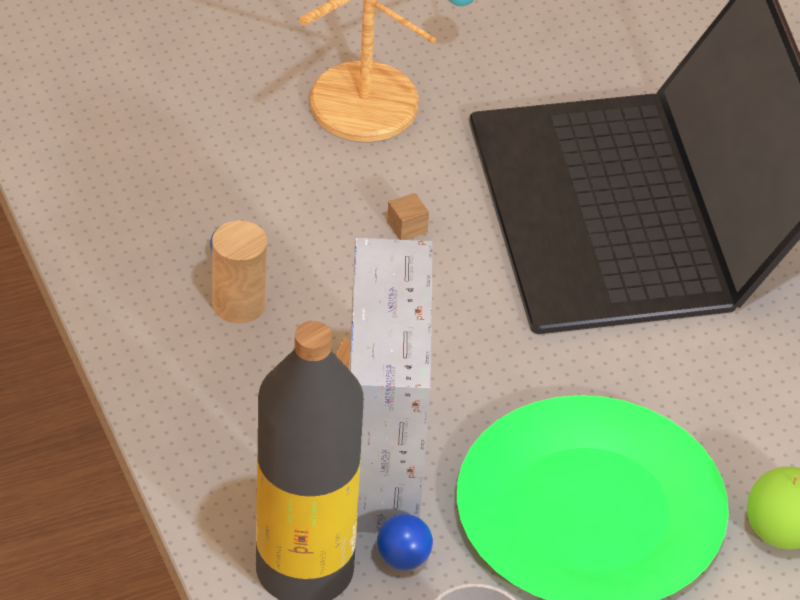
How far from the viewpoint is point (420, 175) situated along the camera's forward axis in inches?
114.69

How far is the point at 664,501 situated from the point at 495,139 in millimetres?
480

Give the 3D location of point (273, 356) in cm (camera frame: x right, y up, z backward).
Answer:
(-12.0, -5.4, -274.0)

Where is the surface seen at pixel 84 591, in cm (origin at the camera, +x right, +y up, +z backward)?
(-36.0, -33.3, -329.6)

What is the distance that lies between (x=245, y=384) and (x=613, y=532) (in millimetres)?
378

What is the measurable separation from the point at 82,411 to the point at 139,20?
0.615m

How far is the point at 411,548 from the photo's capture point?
2542mm

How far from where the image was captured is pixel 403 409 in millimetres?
2476

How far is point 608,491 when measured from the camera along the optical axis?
8.671 ft

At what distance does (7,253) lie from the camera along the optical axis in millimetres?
3645

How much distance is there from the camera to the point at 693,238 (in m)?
2.853

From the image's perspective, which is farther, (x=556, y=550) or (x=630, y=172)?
(x=630, y=172)

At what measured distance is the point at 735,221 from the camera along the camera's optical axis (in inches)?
111.19

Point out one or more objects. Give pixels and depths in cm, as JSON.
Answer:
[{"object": "bottle", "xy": [308, 471], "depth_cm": 240.6}, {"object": "ball", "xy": [404, 542], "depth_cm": 254.1}]

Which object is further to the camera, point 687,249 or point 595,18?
point 595,18

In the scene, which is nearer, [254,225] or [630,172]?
[254,225]

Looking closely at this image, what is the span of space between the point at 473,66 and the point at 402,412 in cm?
64.9

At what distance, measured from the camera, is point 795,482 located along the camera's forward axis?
257.2 centimetres
